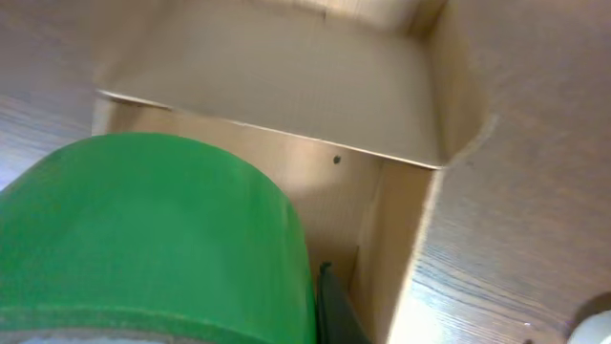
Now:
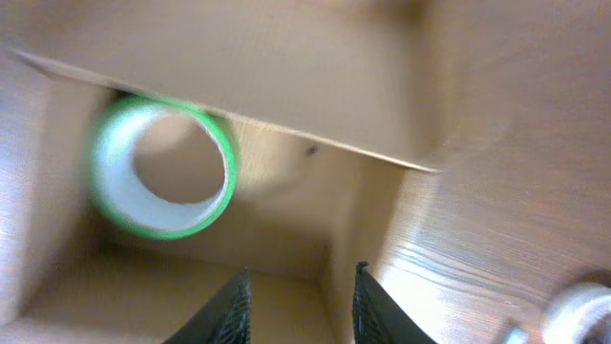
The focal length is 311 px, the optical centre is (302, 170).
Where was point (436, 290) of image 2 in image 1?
[444, 301]
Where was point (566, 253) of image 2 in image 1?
[584, 275]
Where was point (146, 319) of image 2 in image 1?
hidden
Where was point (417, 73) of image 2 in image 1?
[422, 89]
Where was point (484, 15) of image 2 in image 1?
[493, 39]
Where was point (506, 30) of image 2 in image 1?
[515, 52]
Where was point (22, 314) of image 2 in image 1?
hidden
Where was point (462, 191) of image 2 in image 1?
[471, 204]
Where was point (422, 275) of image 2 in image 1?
[430, 286]
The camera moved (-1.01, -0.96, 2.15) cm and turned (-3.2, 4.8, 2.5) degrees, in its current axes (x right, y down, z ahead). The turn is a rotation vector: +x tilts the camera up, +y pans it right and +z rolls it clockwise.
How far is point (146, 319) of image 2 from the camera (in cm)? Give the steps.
Match in image 1: hidden, so can't triangulate
Estimated depth ≈ 19.8 cm
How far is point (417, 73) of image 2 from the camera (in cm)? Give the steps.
Match in image 1: (422, 89)
Lens distortion: small
With the camera's turn undone = (422, 89) rotated by (3.2, -4.8, -2.5) degrees = (391, 68)
Shift in x = 391 - 417 = -26 px
Pixels from centre = 391 - 302 = 89 px
Depth = (focal length · move right - pixels from centre · move ahead) / shift = (311 · (-1.01) - 89 · 2.15) / (-26) = (-314.11 - 191.35) / (-26) = -505.46 / (-26) = 19.4 cm
